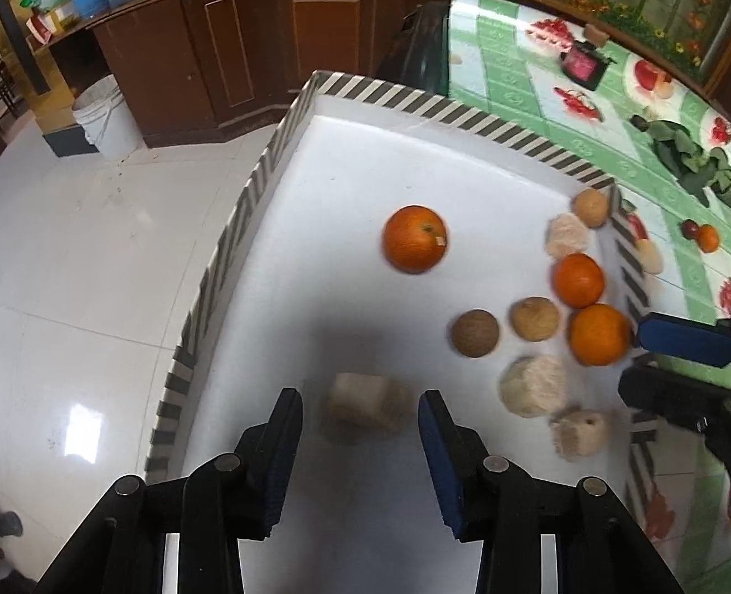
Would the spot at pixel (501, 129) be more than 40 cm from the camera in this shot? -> no
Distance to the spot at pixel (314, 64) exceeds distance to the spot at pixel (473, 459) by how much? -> 100.4 cm
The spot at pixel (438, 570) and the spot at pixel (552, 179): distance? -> 24.9 cm
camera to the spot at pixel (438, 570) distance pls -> 11.5 cm
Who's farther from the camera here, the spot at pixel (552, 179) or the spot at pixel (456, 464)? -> the spot at pixel (552, 179)
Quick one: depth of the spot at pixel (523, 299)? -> 17.6 cm
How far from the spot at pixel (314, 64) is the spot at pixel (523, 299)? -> 130.0 cm
